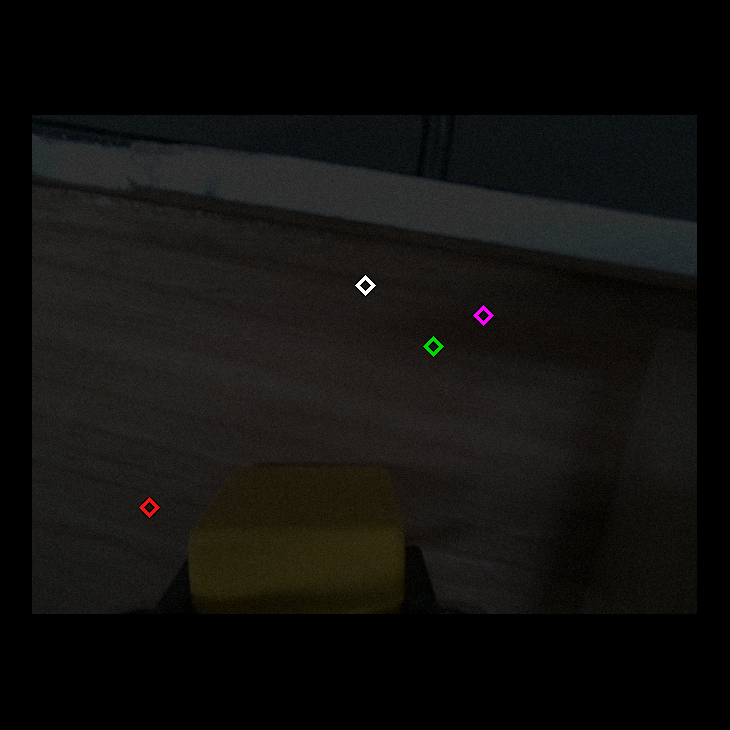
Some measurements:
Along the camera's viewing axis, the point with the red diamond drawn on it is 0.176 metres out.
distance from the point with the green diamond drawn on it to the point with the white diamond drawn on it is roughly 0.028 metres
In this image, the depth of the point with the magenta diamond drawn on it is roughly 0.165 metres.
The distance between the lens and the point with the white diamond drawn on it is 0.163 metres.
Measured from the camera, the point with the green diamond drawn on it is 0.166 metres away.
